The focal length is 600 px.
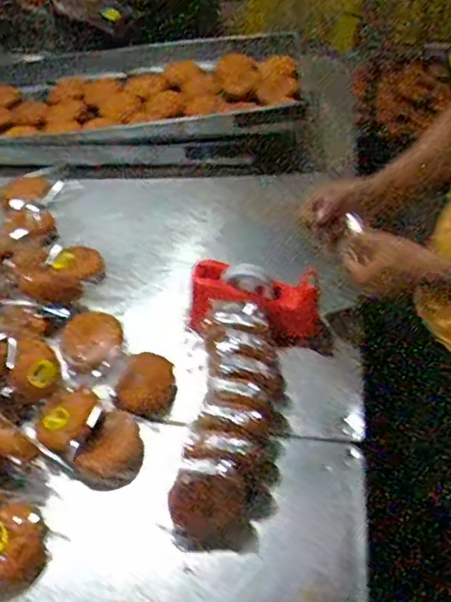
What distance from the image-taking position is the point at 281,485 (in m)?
0.783

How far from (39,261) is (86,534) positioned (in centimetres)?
49.4

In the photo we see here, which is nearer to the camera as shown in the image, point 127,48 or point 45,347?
point 45,347

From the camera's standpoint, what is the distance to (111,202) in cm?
117.8

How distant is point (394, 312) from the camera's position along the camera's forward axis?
954mm

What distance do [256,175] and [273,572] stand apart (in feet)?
2.423

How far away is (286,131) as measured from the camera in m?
1.150

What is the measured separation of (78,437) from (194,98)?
0.899 metres

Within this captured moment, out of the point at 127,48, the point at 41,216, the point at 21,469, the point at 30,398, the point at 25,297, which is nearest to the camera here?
the point at 21,469

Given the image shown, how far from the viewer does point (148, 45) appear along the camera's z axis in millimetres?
1451

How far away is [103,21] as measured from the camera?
4.831 ft

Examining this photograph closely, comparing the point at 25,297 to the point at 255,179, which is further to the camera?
the point at 255,179

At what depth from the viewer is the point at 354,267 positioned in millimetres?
927

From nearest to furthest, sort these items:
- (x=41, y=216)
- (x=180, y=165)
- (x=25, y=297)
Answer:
(x=25, y=297), (x=41, y=216), (x=180, y=165)

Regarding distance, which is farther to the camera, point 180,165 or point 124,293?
point 180,165

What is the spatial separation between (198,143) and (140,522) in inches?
30.78

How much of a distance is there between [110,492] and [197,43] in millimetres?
1007

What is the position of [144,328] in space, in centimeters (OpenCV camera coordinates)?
(-13.2, 4.4, 96.6)

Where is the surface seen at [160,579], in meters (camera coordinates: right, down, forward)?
(-0.076, 0.326, 0.702)

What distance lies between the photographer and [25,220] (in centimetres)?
113.7

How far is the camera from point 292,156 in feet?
3.958

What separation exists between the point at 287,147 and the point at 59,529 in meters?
0.829

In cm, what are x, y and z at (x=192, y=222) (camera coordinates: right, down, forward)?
(-6.3, -15.3, 115.4)
